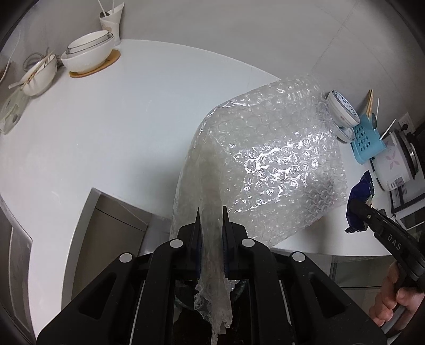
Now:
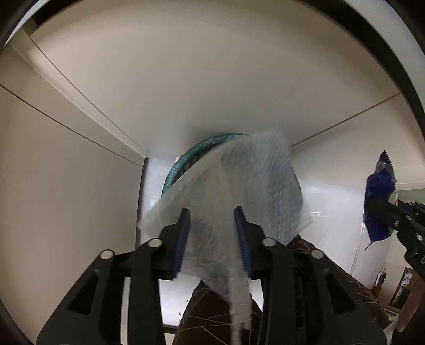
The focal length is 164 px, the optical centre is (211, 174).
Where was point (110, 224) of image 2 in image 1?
hidden
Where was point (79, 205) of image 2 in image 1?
hidden
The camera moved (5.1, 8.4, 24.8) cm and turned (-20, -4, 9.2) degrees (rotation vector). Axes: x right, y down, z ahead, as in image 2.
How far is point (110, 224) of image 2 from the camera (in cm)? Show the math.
In image 1: hidden, so can't triangulate
Estimated depth ≈ 31.6 cm
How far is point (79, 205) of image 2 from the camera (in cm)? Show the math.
In image 1: hidden, so can't triangulate
Estimated depth ≈ 20.2 cm
